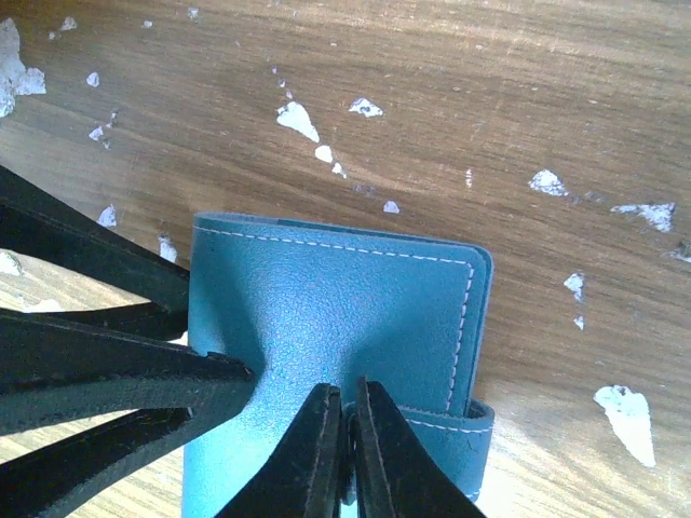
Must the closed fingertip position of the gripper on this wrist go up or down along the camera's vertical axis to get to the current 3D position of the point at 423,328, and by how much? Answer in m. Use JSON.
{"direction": "up", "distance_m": 0.018}

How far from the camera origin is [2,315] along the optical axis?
0.205 feet

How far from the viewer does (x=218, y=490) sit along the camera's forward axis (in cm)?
11.1

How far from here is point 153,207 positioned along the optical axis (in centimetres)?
12.9

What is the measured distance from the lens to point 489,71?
0.334 ft

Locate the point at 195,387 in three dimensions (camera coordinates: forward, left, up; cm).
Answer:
(8.8, 3.2, -2.7)

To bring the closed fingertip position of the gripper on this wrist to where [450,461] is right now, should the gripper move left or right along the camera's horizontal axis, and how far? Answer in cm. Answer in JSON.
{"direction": "right", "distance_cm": 2.3}

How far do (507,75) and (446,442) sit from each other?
0.088 m

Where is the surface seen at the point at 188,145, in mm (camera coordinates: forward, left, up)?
(124, 47, 34)

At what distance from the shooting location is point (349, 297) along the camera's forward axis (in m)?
0.096

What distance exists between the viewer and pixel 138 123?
127 mm

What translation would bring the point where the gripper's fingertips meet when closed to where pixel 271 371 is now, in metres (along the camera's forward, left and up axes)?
(0.008, 0.019, 0.006)

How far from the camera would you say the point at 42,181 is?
0.454 feet

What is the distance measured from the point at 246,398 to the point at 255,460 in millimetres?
17

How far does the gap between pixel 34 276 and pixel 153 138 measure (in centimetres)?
6.8

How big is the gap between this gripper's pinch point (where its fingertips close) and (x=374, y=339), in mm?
16

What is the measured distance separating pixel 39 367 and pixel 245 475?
0.064 metres

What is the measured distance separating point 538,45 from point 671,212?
0.050 meters

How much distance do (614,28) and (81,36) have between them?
0.146 metres

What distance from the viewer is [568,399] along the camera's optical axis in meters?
0.108

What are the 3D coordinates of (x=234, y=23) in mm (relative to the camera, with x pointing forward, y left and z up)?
(115, 31, 65)

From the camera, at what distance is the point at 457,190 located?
10.7 centimetres
